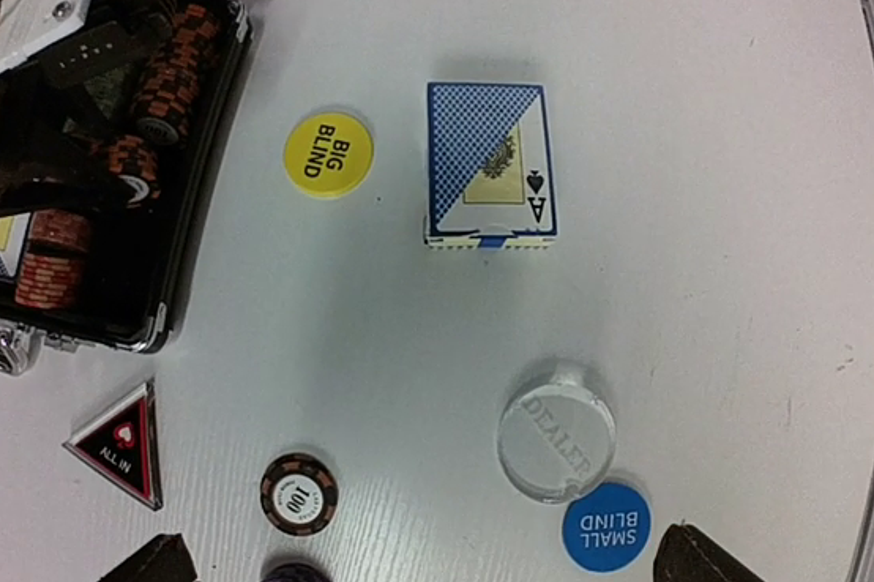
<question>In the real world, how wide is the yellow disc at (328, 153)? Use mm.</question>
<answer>50 mm</answer>
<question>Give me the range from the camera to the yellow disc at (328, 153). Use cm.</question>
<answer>29.0 cm</answer>
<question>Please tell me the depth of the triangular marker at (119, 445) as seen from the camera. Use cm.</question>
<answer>25.8 cm</answer>
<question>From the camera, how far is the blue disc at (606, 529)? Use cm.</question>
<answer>25.9 cm</answer>
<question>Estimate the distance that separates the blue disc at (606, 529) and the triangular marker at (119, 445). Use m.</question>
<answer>0.268 m</answer>
